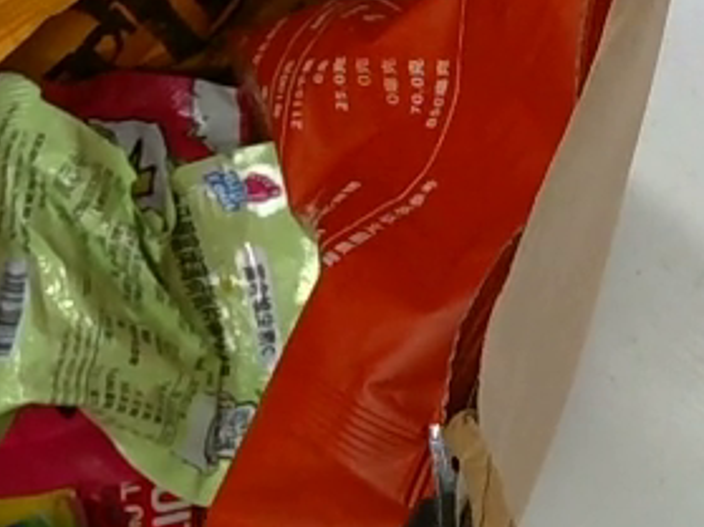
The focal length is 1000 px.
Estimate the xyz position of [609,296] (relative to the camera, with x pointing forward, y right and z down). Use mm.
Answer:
(403, 106, 13)

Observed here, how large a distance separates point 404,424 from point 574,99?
0.060m

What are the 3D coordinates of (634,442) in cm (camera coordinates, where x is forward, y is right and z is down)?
(38.9, 11.5, 7.2)

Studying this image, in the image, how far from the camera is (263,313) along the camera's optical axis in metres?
0.248

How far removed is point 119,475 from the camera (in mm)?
246

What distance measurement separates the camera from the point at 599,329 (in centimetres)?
40.2

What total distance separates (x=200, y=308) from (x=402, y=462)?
111 millimetres

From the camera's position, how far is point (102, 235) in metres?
0.239

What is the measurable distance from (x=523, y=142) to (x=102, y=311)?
0.112 metres

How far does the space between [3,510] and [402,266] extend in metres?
0.132

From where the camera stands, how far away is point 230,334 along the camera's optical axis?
0.824 ft

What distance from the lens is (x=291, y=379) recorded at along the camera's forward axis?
17.4cm

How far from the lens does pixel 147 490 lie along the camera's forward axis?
247mm

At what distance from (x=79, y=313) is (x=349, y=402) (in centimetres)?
9.2

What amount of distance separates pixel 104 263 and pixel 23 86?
0.042m

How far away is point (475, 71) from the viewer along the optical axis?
18.6cm

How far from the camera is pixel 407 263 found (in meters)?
0.173

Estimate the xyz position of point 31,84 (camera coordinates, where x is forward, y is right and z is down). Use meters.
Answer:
(0.238, -0.071, -0.039)
